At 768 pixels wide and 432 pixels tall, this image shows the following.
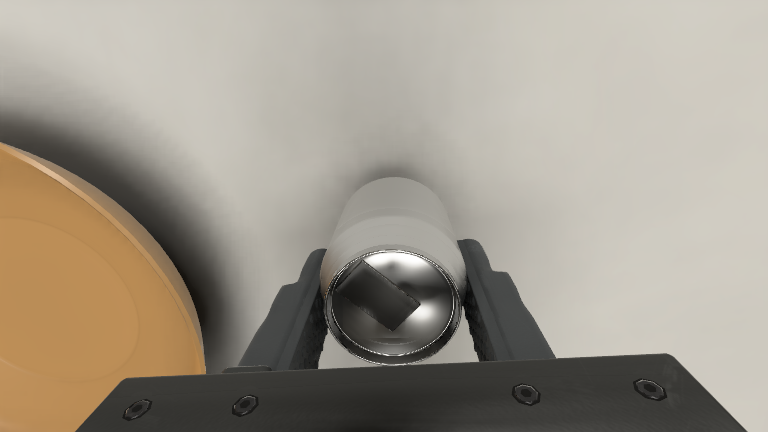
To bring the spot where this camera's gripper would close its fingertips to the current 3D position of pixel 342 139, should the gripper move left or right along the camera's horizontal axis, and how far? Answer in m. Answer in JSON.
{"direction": "left", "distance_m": 0.028}

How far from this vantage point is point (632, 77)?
0.623 ft

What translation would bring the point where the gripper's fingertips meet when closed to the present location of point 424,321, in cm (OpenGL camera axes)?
(0.8, -1.3, 4.3)

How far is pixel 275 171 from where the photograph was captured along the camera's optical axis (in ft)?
0.703

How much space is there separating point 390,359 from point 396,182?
71mm

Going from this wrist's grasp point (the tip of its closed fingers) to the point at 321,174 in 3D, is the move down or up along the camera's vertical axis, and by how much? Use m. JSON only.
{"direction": "up", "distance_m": 0.045}

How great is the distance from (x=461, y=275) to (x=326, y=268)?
44 mm

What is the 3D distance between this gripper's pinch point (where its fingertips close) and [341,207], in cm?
7.1

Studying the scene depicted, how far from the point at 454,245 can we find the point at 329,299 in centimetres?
4.5

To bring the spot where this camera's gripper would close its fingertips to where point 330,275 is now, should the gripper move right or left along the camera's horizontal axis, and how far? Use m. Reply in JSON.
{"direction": "left", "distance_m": 0.022}

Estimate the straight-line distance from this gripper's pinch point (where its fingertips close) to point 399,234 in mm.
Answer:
51

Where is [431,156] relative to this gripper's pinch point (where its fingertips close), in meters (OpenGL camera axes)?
(0.022, 0.055, -0.046)

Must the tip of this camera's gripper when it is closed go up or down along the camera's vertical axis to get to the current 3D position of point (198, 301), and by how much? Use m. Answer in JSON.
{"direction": "down", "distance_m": 0.036}

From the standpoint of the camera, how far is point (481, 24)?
0.603ft

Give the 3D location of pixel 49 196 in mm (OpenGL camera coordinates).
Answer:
(-190, 11, -210)

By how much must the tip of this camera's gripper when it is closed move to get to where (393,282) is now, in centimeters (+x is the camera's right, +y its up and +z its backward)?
(-0.2, 0.1, 4.8)

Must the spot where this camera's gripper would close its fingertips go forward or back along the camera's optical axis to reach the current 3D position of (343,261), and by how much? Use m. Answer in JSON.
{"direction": "back", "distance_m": 0.049}

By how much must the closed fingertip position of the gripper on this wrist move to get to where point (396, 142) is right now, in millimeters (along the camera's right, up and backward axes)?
(2, 62, -44)

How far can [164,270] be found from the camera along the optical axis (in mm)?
187

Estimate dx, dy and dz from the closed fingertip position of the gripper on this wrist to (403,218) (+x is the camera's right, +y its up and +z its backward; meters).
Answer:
(0.001, 0.020, 0.043)
